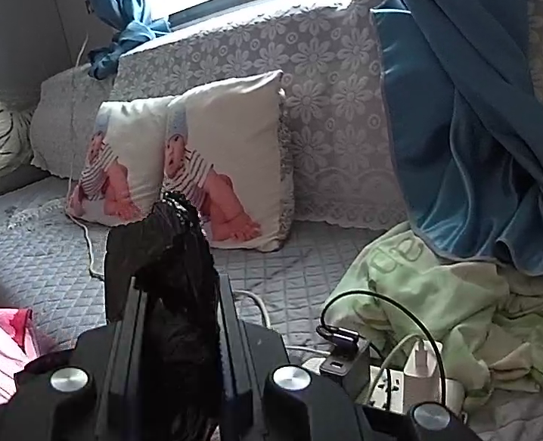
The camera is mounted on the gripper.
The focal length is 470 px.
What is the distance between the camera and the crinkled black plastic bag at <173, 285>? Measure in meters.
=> 0.113
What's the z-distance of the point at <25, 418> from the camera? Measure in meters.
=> 0.060
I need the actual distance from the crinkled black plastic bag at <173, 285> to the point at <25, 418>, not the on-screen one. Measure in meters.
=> 0.057
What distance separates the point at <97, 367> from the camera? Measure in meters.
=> 0.080
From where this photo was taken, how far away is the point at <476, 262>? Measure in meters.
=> 0.538
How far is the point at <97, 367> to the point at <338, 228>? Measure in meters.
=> 0.918
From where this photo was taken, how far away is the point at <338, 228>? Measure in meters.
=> 0.981
